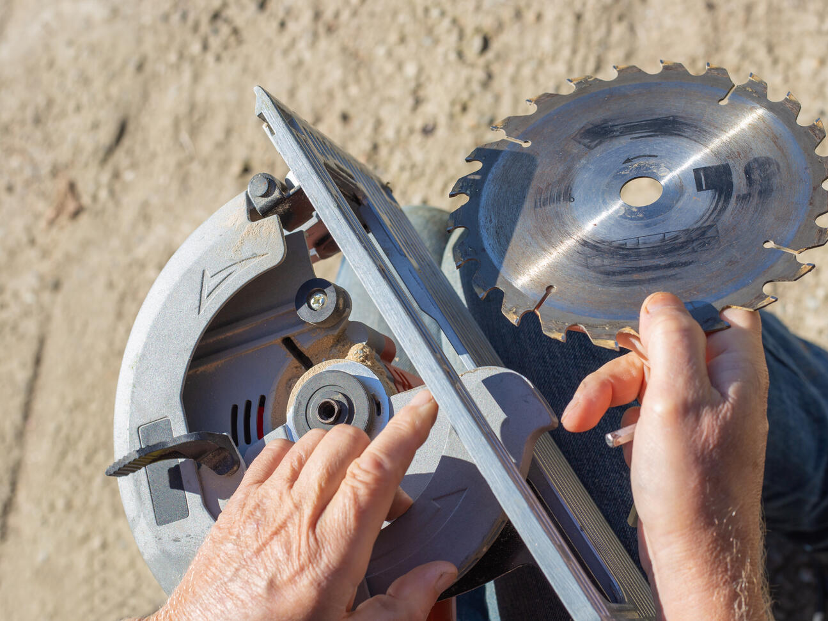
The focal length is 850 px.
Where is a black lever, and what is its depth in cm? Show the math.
Position in the image: (183, 449)
Edge pixels: (109, 466), (236, 449)
Apparent size = sqrt((236 - 109)^2 + (466 - 449)^2) = 128 px
True size: about 6.0 cm
Distance from the camera = focal length * true size / apparent size = 850 * 6.0 / 128 = 39.8 cm
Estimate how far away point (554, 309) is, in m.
0.439
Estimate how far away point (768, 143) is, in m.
0.440
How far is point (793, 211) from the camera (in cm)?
42.5
